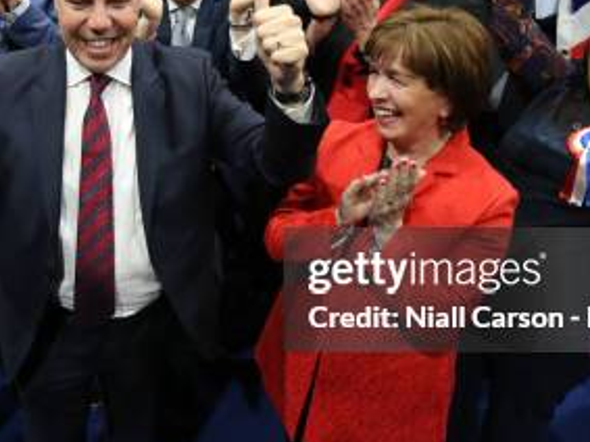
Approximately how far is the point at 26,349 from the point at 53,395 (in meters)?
0.22

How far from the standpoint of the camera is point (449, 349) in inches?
74.4

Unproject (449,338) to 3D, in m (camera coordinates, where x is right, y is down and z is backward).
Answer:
(0.40, 0.31, -1.87)

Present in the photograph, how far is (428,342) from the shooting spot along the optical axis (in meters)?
1.86

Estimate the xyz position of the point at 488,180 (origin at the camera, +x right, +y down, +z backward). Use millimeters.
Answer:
(487, -112, -1770)

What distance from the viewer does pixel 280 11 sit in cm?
130

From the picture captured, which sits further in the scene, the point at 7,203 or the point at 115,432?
the point at 115,432

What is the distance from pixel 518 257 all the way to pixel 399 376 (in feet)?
1.90

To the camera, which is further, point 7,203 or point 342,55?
point 342,55

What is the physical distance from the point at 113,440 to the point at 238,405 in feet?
3.02

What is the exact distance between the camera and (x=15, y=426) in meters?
2.70

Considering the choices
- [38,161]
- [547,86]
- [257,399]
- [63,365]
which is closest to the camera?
[38,161]

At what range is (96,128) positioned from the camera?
155 centimetres

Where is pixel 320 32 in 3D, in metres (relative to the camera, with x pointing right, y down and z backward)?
(0.09, -0.69, -2.31)

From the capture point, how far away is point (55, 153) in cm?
153

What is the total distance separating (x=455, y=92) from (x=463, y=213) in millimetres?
309

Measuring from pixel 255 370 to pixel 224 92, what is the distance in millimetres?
1811

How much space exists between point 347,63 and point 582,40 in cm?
84

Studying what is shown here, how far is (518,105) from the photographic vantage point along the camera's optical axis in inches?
96.0

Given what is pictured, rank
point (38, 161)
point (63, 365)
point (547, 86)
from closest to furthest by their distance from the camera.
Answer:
1. point (38, 161)
2. point (63, 365)
3. point (547, 86)

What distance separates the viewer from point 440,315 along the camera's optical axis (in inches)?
71.7

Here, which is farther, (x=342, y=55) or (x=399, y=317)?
(x=342, y=55)

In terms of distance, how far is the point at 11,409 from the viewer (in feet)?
9.09
